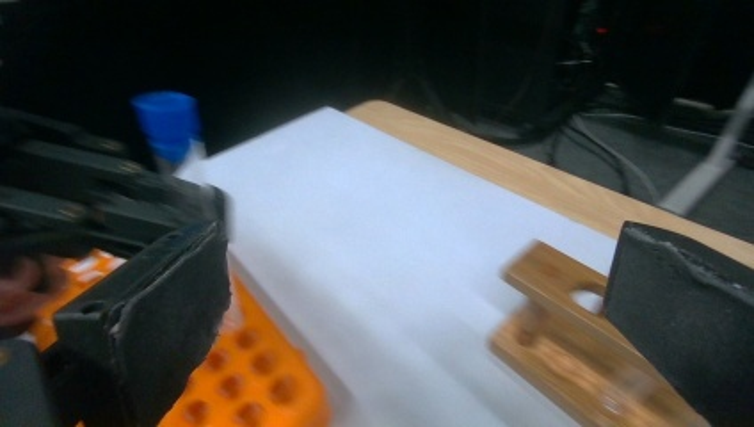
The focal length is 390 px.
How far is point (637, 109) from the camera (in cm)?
168.6
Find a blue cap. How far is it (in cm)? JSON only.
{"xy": [166, 109], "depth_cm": 12.2}
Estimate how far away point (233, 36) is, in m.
1.01
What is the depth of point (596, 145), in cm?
160.4
